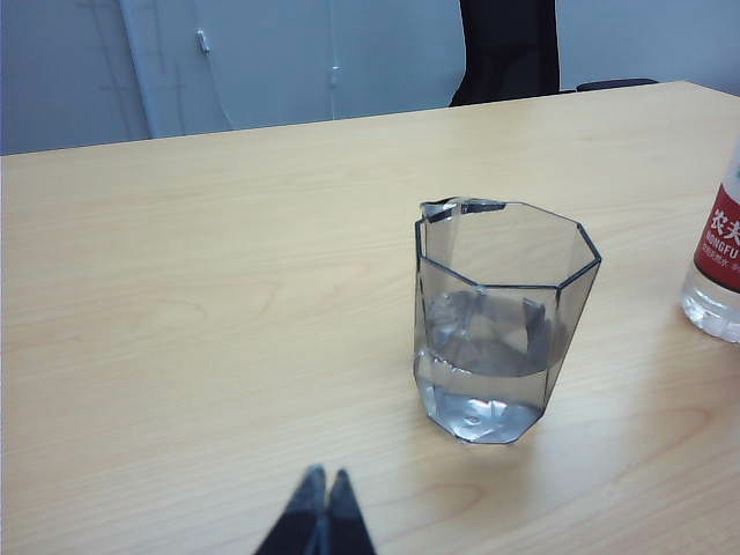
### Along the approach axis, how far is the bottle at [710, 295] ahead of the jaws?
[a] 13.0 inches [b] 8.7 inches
b

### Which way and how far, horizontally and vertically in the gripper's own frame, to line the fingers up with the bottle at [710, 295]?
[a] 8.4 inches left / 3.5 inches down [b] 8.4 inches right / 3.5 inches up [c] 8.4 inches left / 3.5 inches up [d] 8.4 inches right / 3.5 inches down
d

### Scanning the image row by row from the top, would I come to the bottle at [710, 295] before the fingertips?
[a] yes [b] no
a

